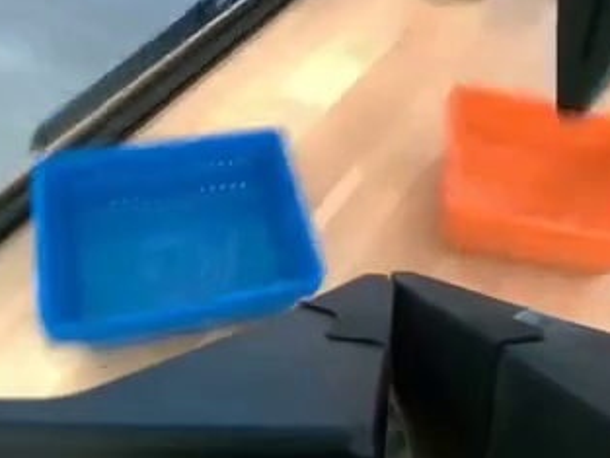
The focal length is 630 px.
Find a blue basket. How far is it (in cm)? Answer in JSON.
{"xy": [170, 236], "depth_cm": 42.2}
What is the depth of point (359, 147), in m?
0.512
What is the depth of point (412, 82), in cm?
56.0
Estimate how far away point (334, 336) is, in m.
0.072
